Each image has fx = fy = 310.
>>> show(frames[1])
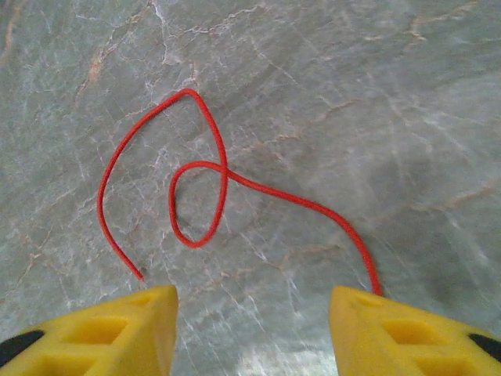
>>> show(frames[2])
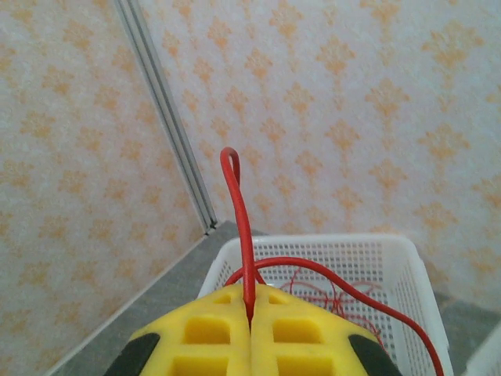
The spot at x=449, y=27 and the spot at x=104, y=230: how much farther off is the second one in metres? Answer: About 0.345 m
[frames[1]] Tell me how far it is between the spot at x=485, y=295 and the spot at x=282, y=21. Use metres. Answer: About 0.144 m
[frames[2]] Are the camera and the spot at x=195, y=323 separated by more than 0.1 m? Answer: No
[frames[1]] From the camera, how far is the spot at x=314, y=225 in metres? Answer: About 0.140 m
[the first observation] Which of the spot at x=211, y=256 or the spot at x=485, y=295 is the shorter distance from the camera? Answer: The spot at x=485, y=295
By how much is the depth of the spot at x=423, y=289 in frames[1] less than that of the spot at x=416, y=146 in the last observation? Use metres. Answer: 0.308 m
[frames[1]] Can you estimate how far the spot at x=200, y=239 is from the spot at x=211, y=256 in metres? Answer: About 0.011 m
